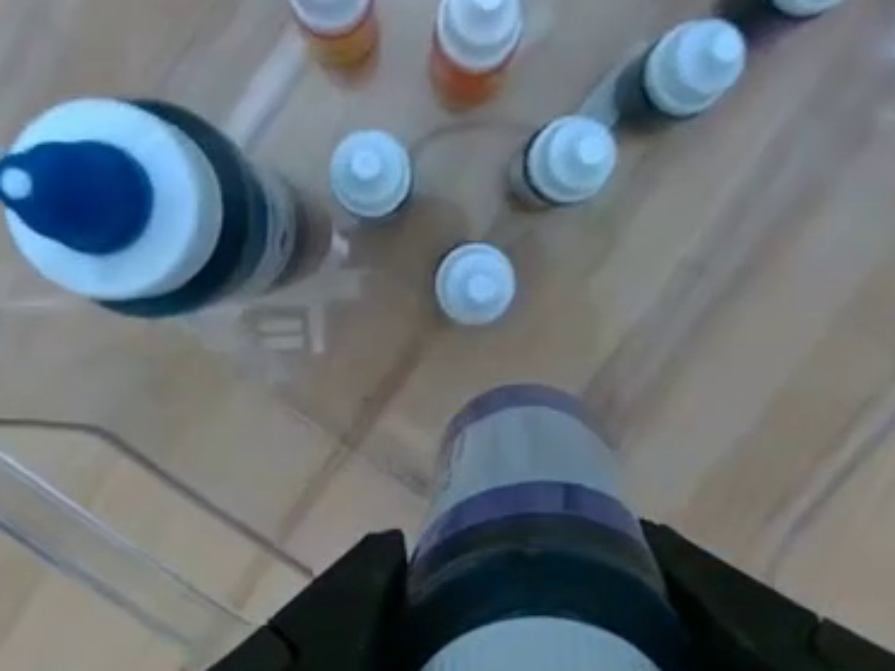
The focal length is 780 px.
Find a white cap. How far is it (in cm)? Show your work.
Pixel: (472, 282)
Edges: (436, 283), (516, 283)
Size in the image = 516 − 436 = 80 px
Actual size ≈ 1.8 cm
Depth = focal length × actual size ÷ size in the image = 780 × 1.8 ÷ 80 = 17.6 cm
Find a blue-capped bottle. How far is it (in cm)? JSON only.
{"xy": [157, 224], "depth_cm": 10.7}
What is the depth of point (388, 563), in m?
0.09
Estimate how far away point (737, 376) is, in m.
0.23
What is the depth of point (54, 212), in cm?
9.6
